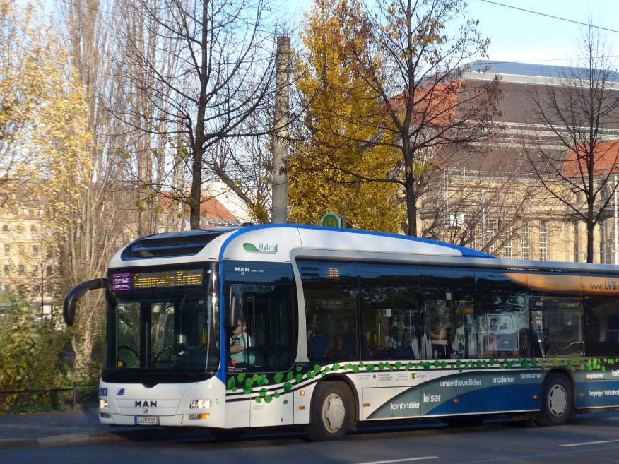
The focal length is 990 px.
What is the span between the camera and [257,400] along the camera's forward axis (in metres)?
14.6

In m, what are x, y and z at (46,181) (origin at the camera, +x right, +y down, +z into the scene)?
(-6.03, -1.17, 23.02)

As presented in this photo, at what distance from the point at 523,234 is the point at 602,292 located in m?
22.8

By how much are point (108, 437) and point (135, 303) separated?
2.47m

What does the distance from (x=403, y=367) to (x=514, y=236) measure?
61.6ft

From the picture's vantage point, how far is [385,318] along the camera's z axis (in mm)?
16564

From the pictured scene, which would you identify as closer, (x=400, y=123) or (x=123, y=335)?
(x=123, y=335)

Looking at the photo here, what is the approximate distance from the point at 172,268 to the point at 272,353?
1.95 metres

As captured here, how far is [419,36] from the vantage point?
2079cm

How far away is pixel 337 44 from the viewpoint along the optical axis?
23209 mm

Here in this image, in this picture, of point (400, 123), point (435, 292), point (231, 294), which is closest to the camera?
point (231, 294)

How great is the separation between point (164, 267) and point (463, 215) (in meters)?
23.3

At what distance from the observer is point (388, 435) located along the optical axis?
17.5m

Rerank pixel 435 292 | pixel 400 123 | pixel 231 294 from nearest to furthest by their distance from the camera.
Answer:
pixel 231 294 < pixel 435 292 < pixel 400 123

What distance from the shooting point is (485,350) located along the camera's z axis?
17995mm

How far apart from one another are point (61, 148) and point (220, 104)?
5.88m

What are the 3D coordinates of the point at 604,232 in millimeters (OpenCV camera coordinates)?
(18618, 46, 61946)

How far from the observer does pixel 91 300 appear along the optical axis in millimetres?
33175

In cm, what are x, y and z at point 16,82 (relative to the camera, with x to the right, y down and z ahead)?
(-657, -335, 2250)

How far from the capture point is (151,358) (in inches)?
575

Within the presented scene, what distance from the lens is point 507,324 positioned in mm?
18460

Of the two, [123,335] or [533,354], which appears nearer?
[123,335]
